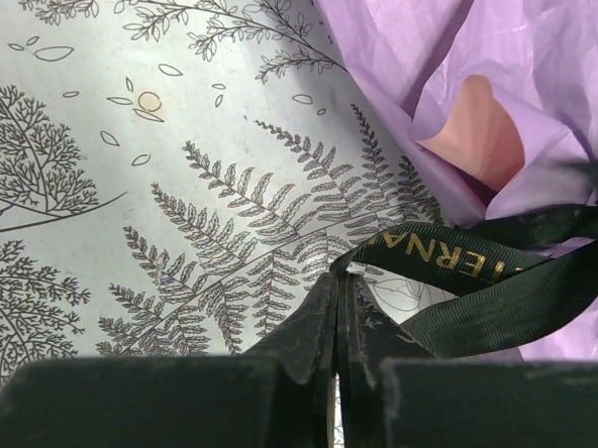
What's the camera's distance to the spot at x=574, y=110?
Answer:
It's 0.171 m away.
How far off is the spot at x=545, y=70 from whoever took this picture?
Answer:
It's roughly 0.175 m from the lens.
In three-dimensional space, how far apart are the spot at x=574, y=110 and the spot at x=412, y=94?
Answer:
About 0.071 m apart.
